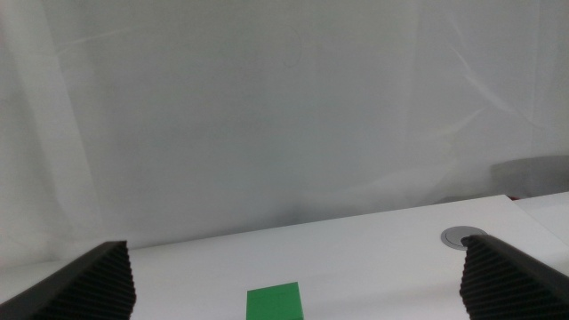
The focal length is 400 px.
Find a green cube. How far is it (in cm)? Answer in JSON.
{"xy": [275, 301], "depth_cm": 37.8}
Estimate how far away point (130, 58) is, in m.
0.527
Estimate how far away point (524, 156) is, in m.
0.647
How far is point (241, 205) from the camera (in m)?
0.617
